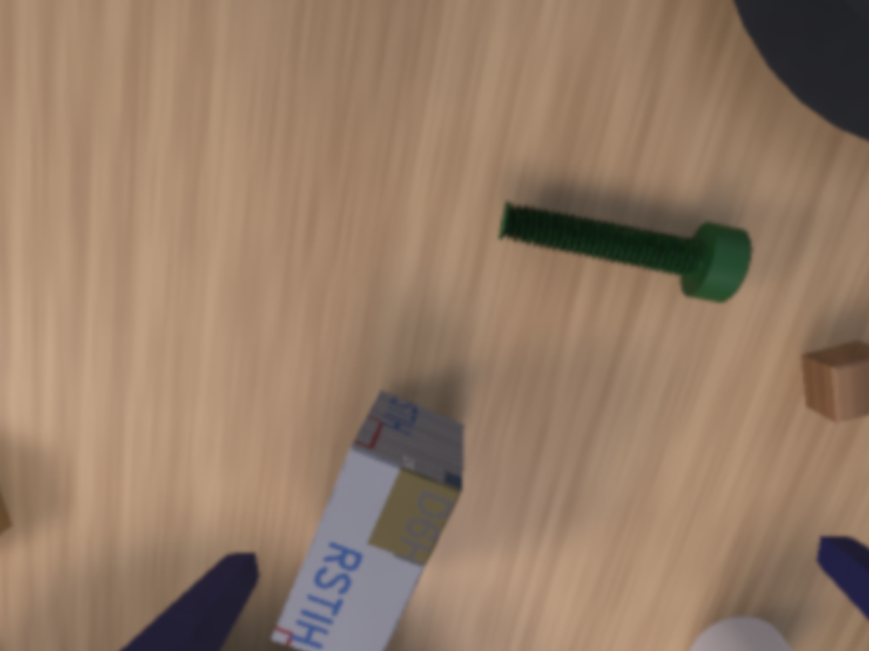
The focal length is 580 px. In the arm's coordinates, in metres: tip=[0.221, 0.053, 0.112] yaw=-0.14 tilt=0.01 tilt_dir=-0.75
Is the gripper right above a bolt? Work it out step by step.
Bolt: pixel (698, 259)
Spot straight below the gripper: (506, 400)
Gap right in the picture ≈ 0.057 m
Gap up in the picture ≈ 0.047 m
Picture right, in the arm's axes = (cos(yaw), sin(yaw)) = (cos(-0.14), sin(-0.14)) = (0.990, -0.140)
Picture up, in the arm's axes = (-sin(yaw), cos(yaw)) = (0.140, 0.990)
Move = gap right * picture right + gap up * picture up = 0.057 * (0.990, -0.140) + 0.047 * (0.140, 0.990) = (0.063, 0.039) m
New position = tip + move = (0.221, 0.053) + (0.063, 0.039) = (0.284, 0.092) m
Distance to move = sqrt(0.063^2 + 0.039^2) = 0.074 m
Lined up (within 0.02 m)? 0.074 >= 0.02, so no
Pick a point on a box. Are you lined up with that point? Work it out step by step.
Box: pixel (376, 534)
Spot straight below the gripper: (506, 400)
Gap right in the picture ≈ -0.039 m
Gap up in the picture ≈ -0.021 m
Picture right, in the arm's axes = (cos(yaw), sin(yaw)) = (cos(-0.14), sin(-0.14)) = (0.990, -0.140)
Picture up, in the arm's axes = (-sin(yaw), cos(yaw)) = (0.140, 0.990)
Move = gap right * picture right + gap up * picture up = -0.039 * (0.990, -0.140) + (-0.021) * (0.140, 0.990) = (-0.042, -0.015) m
New position = tip + move = (0.221, 0.053) + (-0.042, -0.015) = (0.179, 0.038) m
Distance to move = sqrt((-0.042)^2 + (-0.015)^2) = 0.045 m
Lined up (within 0.02 m)? 0.045 >= 0.02, so no
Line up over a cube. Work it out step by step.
Cube: pixel (849, 381)
Spot straight below the gripper: (506, 400)
Gap right in the picture ≈ 0.107 m
Gap up in the picture ≈ 0.009 m
Picture right, in the arm's axes = (cos(yaw), sin(yaw)) = (cos(-0.14), sin(-0.14)) = (0.990, -0.140)
Picture up, in the arm's axes = (-sin(yaw), cos(yaw)) = (0.140, 0.990)
Move = gap right * picture right + gap up * picture up = 0.107 * (0.990, -0.140) + 0.009 * (0.140, 0.990) = (0.107, -0.006) m
New position = tip + move = (0.221, 0.053) + (0.107, -0.006) = (0.328, 0.047) m
Distance to move = sqrt(0.107^2 + (-0.006)^2) = 0.107 m
Already lined up (within 0.02 m)? 0.107 >= 0.02, so no
